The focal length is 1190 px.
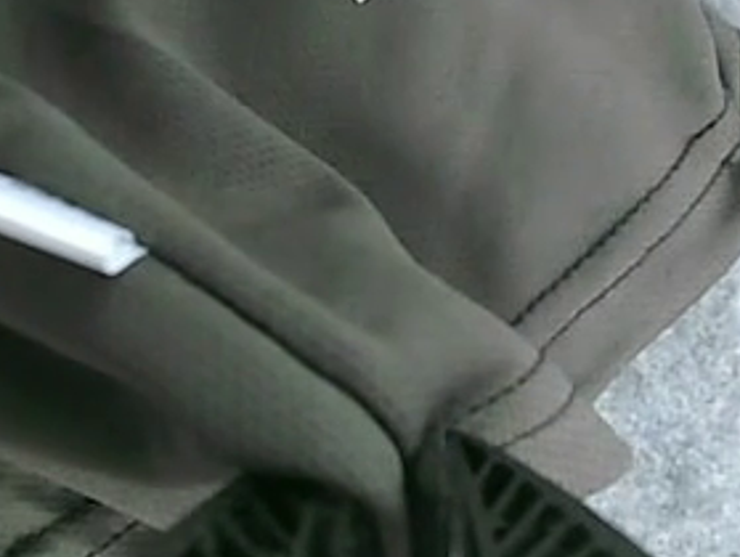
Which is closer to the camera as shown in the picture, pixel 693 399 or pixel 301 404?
pixel 301 404

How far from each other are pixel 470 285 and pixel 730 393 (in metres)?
0.063

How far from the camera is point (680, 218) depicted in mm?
176

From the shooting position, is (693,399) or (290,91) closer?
(290,91)

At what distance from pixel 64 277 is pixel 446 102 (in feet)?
0.190

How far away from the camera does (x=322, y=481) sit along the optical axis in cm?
12.0

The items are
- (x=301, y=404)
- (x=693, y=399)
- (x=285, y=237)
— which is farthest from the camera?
(x=693, y=399)

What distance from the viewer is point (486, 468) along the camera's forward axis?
117 millimetres

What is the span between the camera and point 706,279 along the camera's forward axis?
0.182 metres

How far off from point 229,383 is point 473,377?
37mm

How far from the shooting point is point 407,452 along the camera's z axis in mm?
130

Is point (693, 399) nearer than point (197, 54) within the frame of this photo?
No

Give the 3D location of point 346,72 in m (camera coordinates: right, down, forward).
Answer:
(-0.003, -0.027, 0.161)

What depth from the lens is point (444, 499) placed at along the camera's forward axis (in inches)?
4.60

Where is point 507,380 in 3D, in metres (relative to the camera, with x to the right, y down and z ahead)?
(0.018, 0.013, 0.155)

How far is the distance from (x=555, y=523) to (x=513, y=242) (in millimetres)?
65

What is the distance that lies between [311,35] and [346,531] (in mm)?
71

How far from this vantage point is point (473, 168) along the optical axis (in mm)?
165

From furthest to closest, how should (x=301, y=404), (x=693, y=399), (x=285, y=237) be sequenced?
(x=693, y=399)
(x=285, y=237)
(x=301, y=404)

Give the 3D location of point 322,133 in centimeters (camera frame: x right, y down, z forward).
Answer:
(-0.6, -1.9, 16.1)

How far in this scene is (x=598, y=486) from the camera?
0.574 feet

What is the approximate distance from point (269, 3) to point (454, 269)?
0.043 metres

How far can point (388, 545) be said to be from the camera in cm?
12.2
